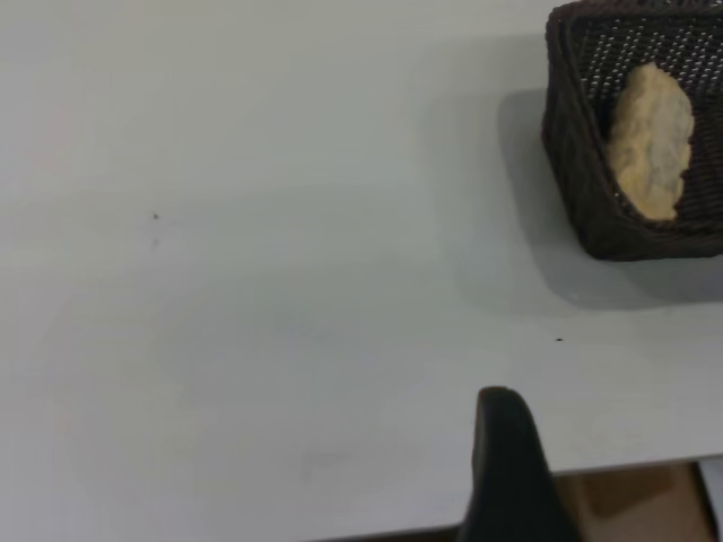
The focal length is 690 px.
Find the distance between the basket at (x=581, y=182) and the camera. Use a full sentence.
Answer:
Along the camera's viewing axis, the basket at (x=581, y=182) is 19in out.
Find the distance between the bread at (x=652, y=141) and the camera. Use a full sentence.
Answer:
Along the camera's viewing axis, the bread at (x=652, y=141) is 19in out.
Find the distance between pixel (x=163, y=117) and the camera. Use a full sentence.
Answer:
Along the camera's viewing axis, pixel (x=163, y=117) is 21in out.
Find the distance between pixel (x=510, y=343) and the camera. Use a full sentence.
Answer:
Along the camera's viewing axis, pixel (x=510, y=343) is 19in out.
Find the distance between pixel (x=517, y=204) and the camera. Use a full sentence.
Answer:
Along the camera's viewing axis, pixel (x=517, y=204) is 21in out.
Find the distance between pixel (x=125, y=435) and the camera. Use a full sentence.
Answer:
Along the camera's viewing axis, pixel (x=125, y=435) is 17in out.
